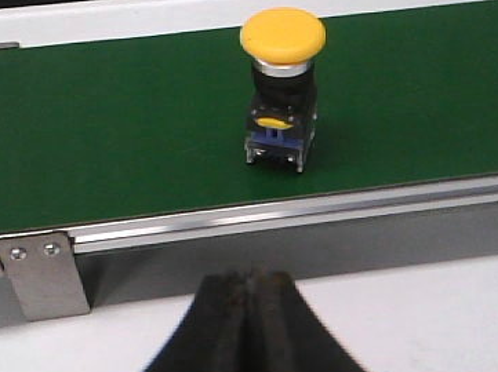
Does the yellow button at column 282, row 36 measure wider than 2 inches across? Answer: no
